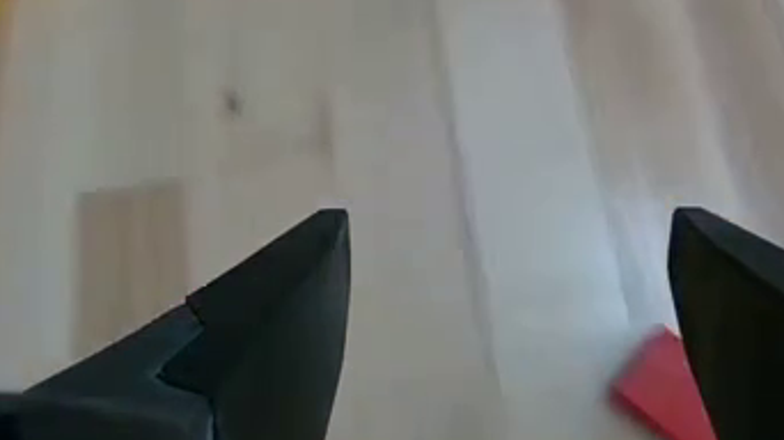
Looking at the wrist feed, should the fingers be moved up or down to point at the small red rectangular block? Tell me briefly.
That's a move down.
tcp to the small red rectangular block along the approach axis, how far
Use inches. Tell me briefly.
Roughly 2.8 inches.
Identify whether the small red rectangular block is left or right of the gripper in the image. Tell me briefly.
Hmm, right.
